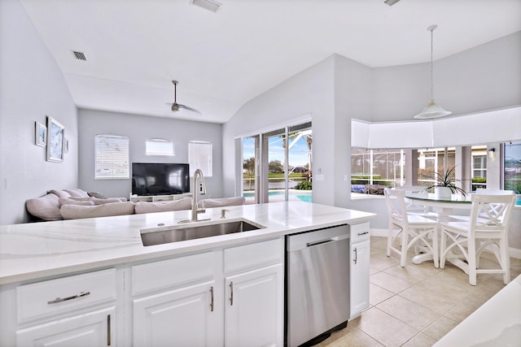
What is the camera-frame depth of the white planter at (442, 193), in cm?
302.5
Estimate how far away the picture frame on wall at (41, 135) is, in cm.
287.5
